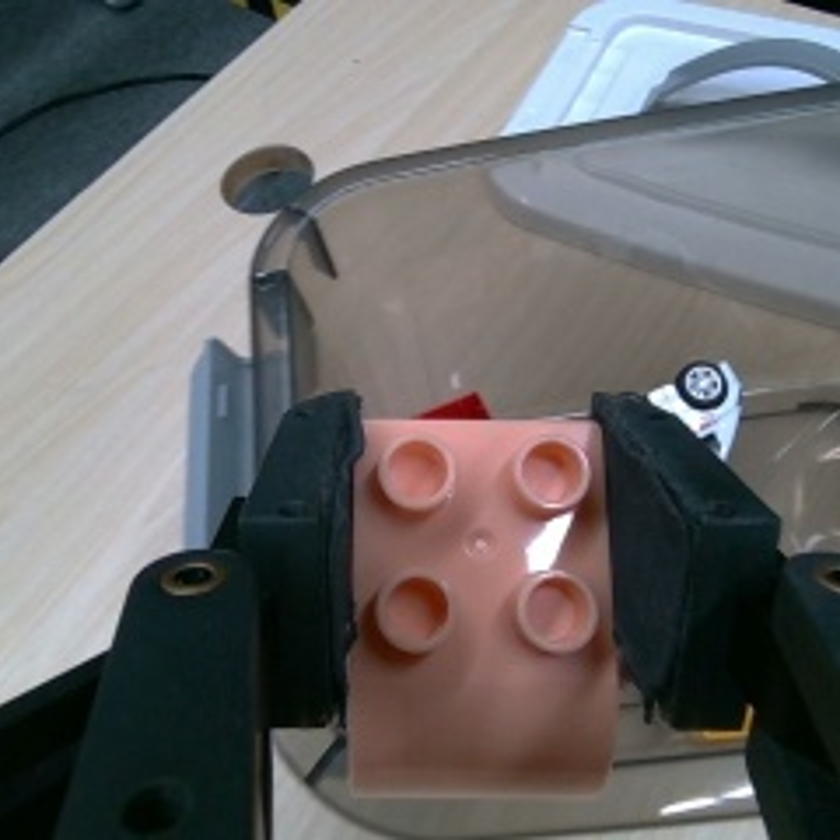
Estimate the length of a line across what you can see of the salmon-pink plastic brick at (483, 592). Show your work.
Real size ≈ 4.5 cm
Opposite edges: (483, 421), (483, 792)
Apparent size = 792 - 421 = 371 px
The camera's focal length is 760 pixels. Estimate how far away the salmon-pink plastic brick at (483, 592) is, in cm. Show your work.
Distance = focal length · real size / apparent size = 760 · 4.5 / 371 = 9.2 cm
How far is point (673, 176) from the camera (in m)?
0.217
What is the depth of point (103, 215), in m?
0.398
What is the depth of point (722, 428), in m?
0.254
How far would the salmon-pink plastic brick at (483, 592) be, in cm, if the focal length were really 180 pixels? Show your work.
Distance = focal length · real size / apparent size = 180 · 4.5 / 371 = 2.2 cm
